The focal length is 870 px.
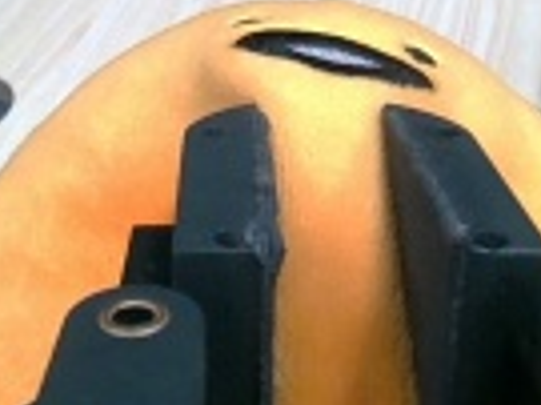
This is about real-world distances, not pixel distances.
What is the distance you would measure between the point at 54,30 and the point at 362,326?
448 millimetres

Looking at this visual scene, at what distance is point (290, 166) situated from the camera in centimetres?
9.9

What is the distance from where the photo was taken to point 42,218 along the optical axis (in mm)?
114

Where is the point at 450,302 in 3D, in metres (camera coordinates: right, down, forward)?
(0.016, 0.009, 0.079)

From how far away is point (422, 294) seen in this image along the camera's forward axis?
0.285 feet

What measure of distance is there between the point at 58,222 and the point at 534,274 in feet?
0.204

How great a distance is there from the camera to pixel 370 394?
0.295 feet

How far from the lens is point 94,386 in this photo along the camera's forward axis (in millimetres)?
64

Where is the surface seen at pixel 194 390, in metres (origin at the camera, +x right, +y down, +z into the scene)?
(-0.006, 0.013, 0.063)

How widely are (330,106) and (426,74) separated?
0.018 m

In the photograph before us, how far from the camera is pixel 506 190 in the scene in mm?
86

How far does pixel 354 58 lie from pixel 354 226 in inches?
1.21

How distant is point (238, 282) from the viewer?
0.254 feet

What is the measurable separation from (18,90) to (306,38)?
378 millimetres

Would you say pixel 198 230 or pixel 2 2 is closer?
pixel 198 230

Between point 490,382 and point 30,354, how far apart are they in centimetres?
5.0

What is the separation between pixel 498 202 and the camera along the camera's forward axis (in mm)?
83

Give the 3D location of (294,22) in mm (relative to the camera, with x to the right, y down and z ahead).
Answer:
(3, -27, 126)

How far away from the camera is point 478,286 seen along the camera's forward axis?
77 millimetres
